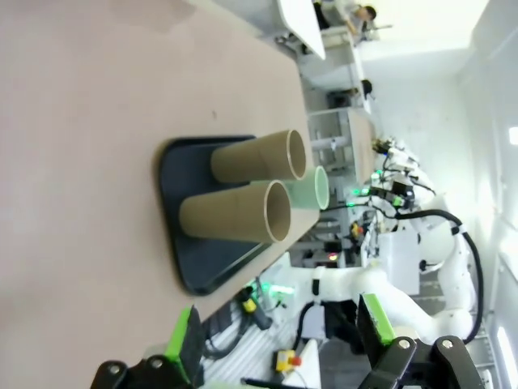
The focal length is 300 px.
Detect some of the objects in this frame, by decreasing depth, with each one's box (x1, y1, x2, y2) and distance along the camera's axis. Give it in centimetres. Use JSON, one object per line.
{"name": "white table", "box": [308, 107, 376, 184], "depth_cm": 246.2}
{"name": "white table", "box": [277, 0, 326, 59], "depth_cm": 114.8}
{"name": "light green cup", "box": [282, 166, 329, 210], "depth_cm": 55.5}
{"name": "black tray", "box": [158, 136, 270, 296], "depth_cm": 49.1}
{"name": "brown cup", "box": [211, 130, 307, 183], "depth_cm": 44.7}
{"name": "brown cup", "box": [180, 181, 291, 243], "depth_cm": 36.4}
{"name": "white table", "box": [0, 0, 320, 389], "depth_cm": 31.8}

